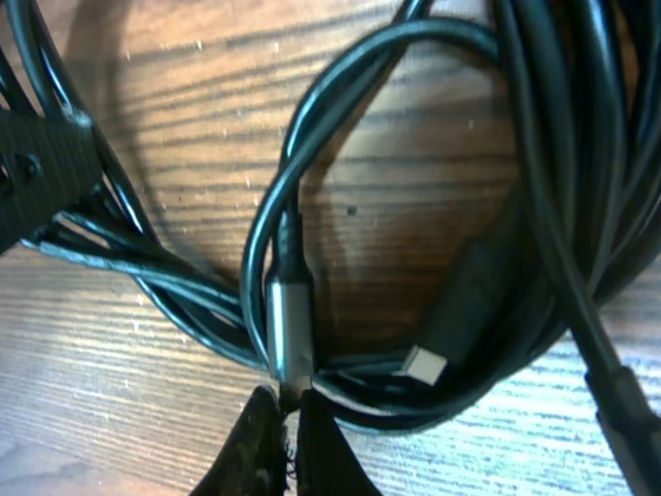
Operator: Of pixel (94, 173) and pixel (539, 316), which is a longer way from the camera?
Robot: pixel (94, 173)
Operator: Of pixel (38, 319) and pixel (3, 205), which is a longer way from the camera?
Robot: pixel (38, 319)
Operator: Of pixel (280, 193) and pixel (277, 448), which is a longer way from the camera?
Robot: pixel (280, 193)
Operator: What depth would a depth sensor at the camera report for pixel (227, 39)? Use cm. A rough figure will do.
Robot: 11
